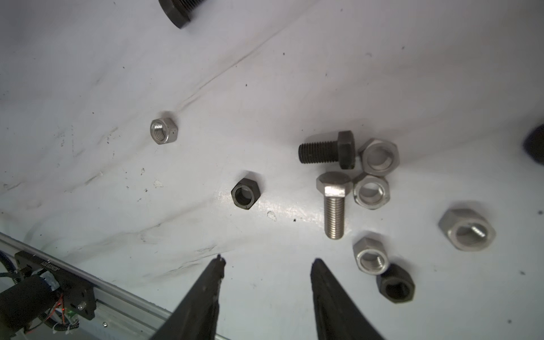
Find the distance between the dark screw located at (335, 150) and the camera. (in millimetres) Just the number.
136
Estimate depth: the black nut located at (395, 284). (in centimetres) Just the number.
15.3
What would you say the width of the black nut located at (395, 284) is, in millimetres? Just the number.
25
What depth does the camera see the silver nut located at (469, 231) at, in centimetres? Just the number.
13.3
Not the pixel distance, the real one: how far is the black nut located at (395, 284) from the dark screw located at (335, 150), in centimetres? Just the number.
11.6
